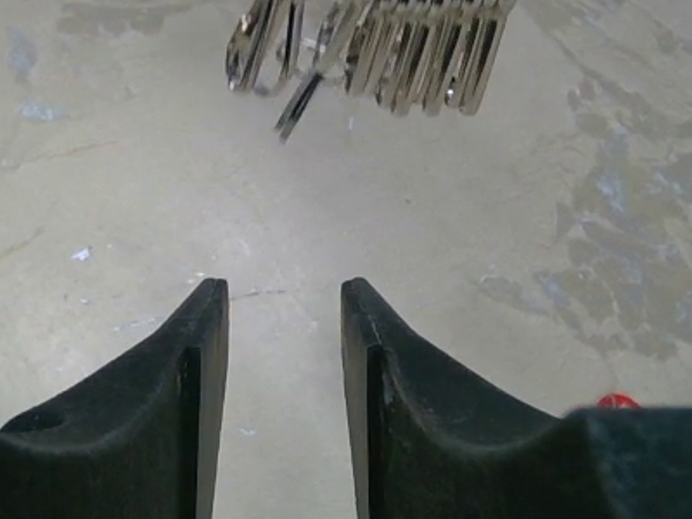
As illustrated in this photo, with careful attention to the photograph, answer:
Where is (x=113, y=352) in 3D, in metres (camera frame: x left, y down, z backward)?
(0.098, 0.039, -0.281)

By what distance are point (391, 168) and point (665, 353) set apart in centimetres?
15.3

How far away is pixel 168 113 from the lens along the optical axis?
0.342 metres

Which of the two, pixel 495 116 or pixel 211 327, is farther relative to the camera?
pixel 495 116

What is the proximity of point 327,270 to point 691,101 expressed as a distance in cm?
24.7

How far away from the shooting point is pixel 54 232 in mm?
301

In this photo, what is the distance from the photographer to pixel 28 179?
0.311 metres

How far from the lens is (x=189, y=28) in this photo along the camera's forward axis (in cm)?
37.1

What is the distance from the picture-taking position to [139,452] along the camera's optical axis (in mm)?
62

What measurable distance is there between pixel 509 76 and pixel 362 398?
0.324 metres

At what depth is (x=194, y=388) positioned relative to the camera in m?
0.092

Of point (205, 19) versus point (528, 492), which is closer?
point (528, 492)

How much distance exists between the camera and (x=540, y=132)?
0.375 m

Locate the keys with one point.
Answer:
(383,56)

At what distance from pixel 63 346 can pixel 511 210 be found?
0.221m

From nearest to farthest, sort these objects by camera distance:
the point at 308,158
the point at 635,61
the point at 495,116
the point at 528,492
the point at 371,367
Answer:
1. the point at 528,492
2. the point at 371,367
3. the point at 308,158
4. the point at 495,116
5. the point at 635,61

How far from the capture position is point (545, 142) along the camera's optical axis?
0.371 meters

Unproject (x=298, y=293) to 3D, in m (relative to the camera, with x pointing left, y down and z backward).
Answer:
(0.022, 0.015, -0.307)
